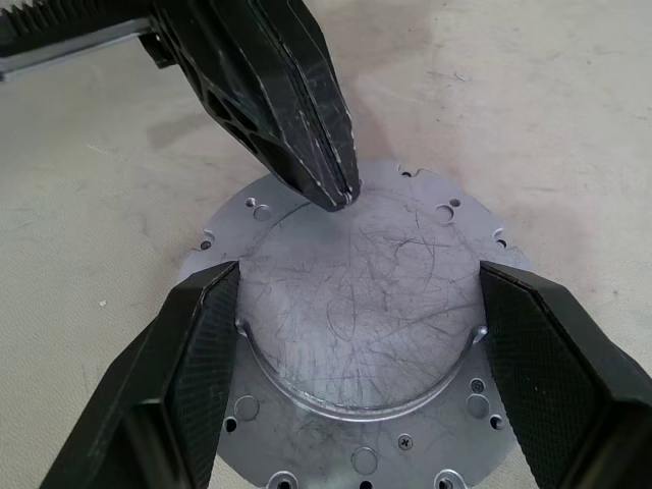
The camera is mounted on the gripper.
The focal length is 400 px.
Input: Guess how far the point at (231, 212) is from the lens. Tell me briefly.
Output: 115 mm from the camera.
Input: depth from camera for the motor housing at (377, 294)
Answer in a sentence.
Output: That's 98 mm.
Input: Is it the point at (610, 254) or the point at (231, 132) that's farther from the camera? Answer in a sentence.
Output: The point at (610, 254) is further.
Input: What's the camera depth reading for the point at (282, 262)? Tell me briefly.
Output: Depth: 104 mm.
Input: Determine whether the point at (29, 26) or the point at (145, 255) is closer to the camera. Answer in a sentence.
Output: The point at (29, 26) is nearer the lens.
